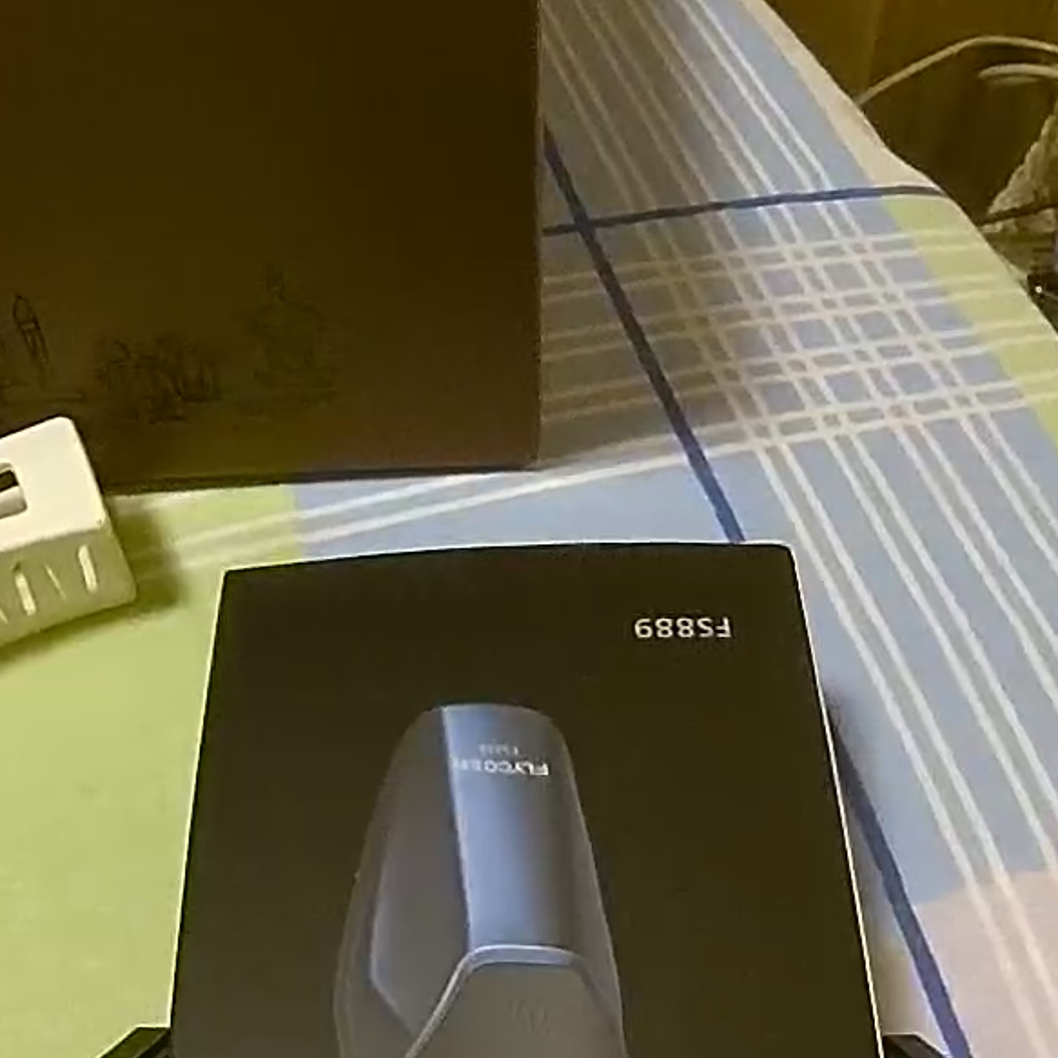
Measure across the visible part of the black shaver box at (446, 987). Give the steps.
Real span ~ 7.0 cm
Edges: (176, 981), (869, 998)
Apparent span = sqrt((869 - 176)**2 + (998 - 981)**2) = 693 px
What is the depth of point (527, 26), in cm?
17.2
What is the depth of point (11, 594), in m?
0.222
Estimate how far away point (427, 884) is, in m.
0.136
